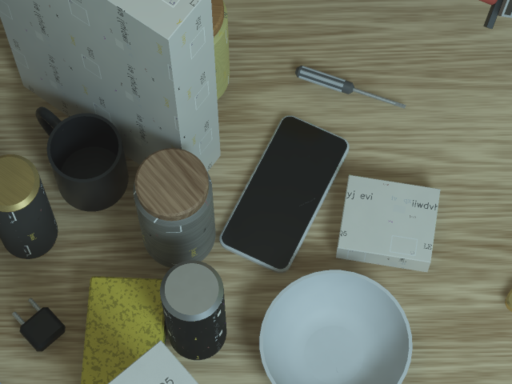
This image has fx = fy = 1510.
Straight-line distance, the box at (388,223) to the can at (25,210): 0.33 m.
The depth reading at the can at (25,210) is 1.29 m.
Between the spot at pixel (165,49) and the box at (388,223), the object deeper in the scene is the box at (388,223).
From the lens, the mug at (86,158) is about 1.43 m away.
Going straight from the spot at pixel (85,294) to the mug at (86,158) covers 0.13 m.
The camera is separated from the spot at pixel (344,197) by 1.42 m.
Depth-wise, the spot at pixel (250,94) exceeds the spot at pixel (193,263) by 0.20 m.
